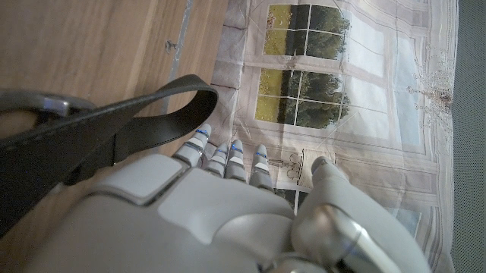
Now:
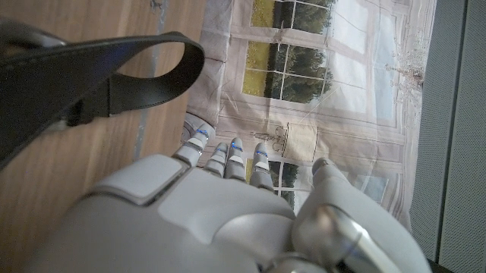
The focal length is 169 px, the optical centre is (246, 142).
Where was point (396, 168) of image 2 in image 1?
[430, 200]
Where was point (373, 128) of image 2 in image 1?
[398, 155]
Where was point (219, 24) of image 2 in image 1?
[233, 54]
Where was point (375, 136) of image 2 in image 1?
[401, 164]
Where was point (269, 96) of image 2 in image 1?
[282, 122]
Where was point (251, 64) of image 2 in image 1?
[264, 91]
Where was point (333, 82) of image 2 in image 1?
[351, 106]
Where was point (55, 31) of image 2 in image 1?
[62, 88]
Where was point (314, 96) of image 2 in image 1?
[331, 121]
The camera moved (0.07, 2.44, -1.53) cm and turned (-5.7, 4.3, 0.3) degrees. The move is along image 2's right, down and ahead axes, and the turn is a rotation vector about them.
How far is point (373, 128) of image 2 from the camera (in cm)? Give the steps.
Same point in image 1: (398, 155)
Lens distortion: small
With the camera's turn undone = (398, 155) rotated by (5.7, -4.3, -0.3) degrees = (376, 137)
Parallax in y = 137 − 128 = 9 px, too small to triangulate
Depth by eye ≈ 56.6 cm
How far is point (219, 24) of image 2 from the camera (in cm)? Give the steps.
Same point in image 1: (233, 54)
Lens distortion: small, but non-square pixels can throw off triangulation
Depth by eye ≈ 51.9 cm
